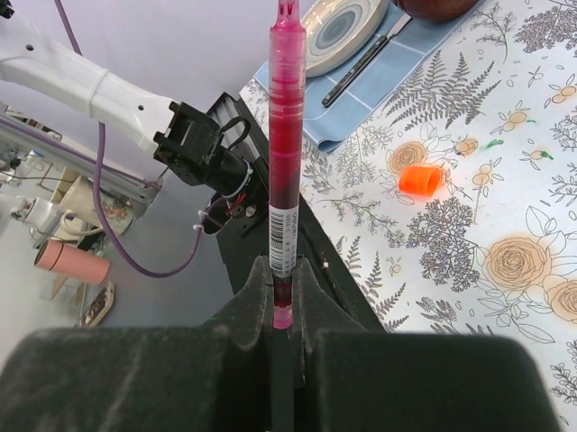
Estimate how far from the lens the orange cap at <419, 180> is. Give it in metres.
0.316 m

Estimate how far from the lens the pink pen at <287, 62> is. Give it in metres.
0.090 m

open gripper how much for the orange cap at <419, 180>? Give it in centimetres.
2.5 cm

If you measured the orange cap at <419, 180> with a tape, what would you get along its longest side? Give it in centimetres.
3.5 cm

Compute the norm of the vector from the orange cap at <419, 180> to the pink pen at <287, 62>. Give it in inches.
10.0 in

